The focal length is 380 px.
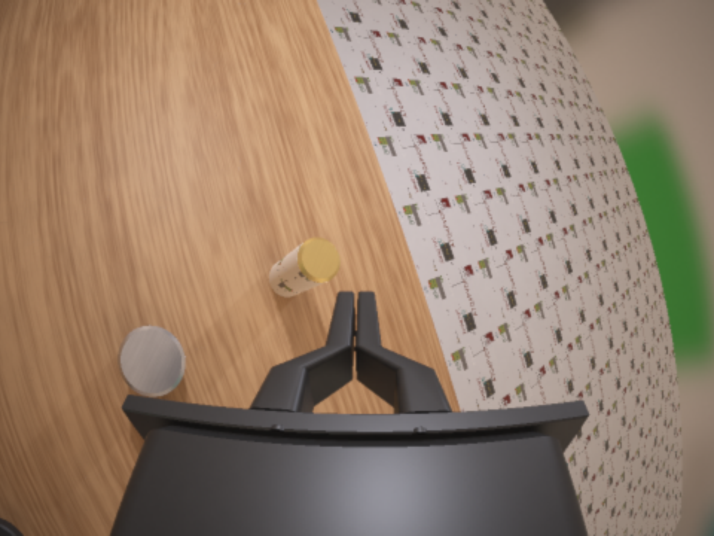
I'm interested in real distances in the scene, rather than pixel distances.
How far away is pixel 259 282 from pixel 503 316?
5.575ft

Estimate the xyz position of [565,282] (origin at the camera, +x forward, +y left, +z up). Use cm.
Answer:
(230.4, -139.4, -9.5)

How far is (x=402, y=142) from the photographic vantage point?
1.844 m

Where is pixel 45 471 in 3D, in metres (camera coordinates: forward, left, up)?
(0.332, 0.405, -0.261)

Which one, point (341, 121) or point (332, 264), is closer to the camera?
point (332, 264)

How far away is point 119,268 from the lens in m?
0.441

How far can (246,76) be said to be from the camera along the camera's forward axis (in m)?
0.580

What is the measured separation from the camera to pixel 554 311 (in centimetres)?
217.6

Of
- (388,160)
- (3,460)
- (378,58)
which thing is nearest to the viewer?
(3,460)

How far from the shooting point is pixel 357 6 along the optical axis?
1.933 metres

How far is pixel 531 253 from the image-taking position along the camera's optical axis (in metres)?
2.167

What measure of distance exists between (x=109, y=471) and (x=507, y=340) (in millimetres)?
1919

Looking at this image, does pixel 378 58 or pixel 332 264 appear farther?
pixel 378 58

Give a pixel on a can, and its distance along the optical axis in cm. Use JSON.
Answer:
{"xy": [150, 361], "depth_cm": 34.7}

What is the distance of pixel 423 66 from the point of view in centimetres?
206.5

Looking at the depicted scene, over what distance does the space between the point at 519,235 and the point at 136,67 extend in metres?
2.122

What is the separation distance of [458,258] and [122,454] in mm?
1703

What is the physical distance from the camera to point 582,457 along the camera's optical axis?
6.921 ft
